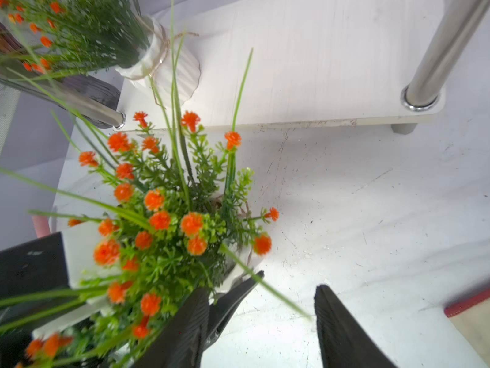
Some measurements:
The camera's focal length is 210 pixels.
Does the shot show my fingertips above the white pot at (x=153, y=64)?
No.

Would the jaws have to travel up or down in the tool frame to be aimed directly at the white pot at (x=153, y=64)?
Up.

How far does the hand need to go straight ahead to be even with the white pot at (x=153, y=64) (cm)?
25 cm.

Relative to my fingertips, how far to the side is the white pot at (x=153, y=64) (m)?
Left: 0.15 m.

